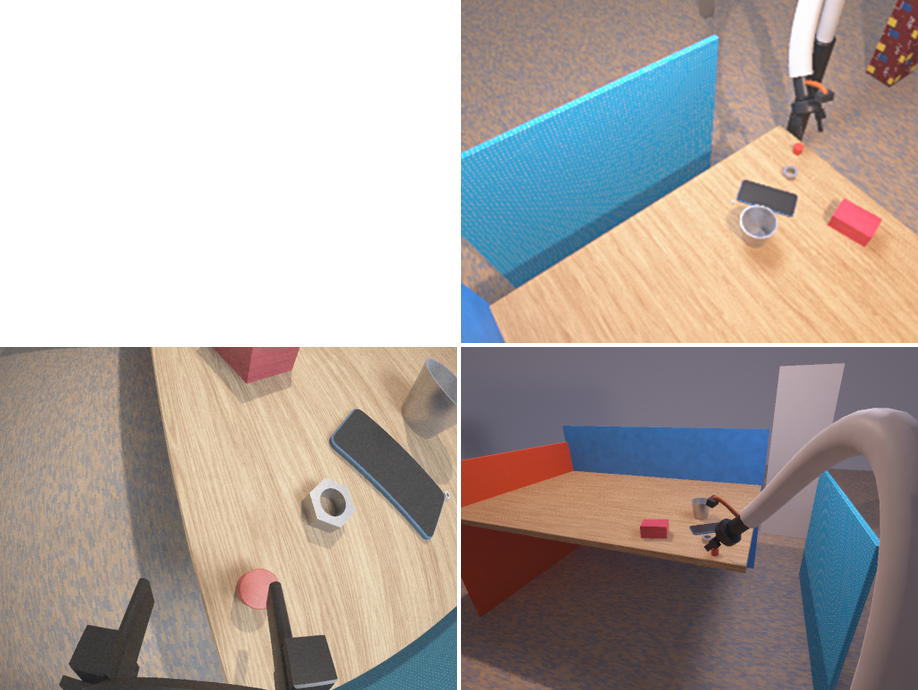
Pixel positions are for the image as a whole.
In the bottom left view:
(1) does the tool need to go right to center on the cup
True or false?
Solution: true
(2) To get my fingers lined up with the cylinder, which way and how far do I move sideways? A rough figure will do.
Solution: right by 3 cm
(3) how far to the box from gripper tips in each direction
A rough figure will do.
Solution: right by 4 cm, then up by 14 cm, then forward by 17 cm
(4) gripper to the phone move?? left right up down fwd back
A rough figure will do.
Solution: right by 18 cm, then up by 4 cm, then forward by 13 cm
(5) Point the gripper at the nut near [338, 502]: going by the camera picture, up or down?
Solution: up
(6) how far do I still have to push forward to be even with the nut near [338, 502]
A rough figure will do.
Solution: around 9 cm
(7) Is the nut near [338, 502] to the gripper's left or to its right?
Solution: right
